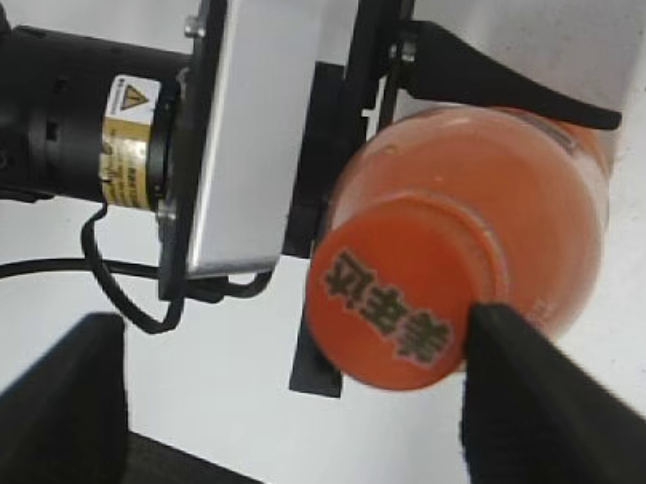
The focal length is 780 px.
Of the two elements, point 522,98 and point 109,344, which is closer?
point 109,344

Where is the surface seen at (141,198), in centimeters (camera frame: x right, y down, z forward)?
(-6.0, -1.4, 25.7)

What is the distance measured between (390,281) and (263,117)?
0.233 ft

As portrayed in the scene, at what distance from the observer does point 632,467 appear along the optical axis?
0.08m

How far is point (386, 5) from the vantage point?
0.25 metres

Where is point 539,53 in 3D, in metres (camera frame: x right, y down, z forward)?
(0.092, -0.080, 0.332)

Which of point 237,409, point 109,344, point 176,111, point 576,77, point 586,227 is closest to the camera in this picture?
point 109,344

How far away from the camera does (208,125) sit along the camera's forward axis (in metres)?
0.18

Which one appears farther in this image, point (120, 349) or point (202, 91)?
point (202, 91)

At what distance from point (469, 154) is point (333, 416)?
0.26 m

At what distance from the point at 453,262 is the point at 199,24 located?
0.302 feet

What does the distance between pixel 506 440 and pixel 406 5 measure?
0.602ft

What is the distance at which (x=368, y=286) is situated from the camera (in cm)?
12.4

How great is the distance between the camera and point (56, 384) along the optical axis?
0.306 ft

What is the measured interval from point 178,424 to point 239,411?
1.55 inches

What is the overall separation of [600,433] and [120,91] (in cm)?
19.6

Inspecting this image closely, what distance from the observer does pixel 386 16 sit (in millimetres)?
249

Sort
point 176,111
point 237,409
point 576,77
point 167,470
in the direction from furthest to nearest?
point 167,470, point 237,409, point 576,77, point 176,111

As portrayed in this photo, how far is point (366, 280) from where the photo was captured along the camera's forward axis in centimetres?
12.4

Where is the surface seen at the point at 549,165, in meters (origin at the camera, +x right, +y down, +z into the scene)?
(0.046, -0.016, 0.161)

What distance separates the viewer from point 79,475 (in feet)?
0.32

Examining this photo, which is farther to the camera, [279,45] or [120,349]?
[279,45]

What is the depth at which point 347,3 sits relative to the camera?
35.9 cm
